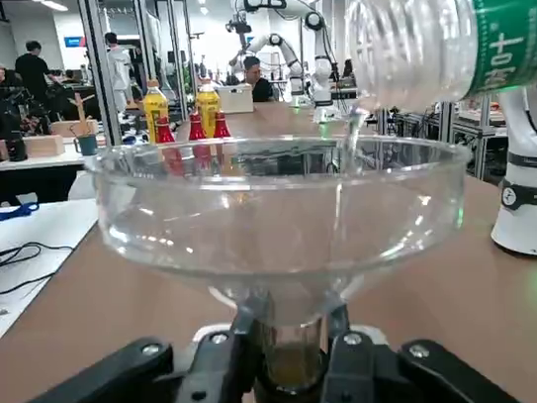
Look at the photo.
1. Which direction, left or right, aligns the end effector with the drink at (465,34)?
Right.
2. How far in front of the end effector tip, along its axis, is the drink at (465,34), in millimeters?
About 31 mm.
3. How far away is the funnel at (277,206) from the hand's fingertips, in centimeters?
About 8.2 cm.
